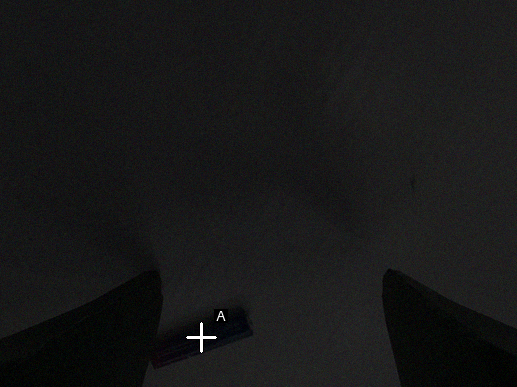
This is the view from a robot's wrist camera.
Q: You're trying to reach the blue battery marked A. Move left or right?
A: left
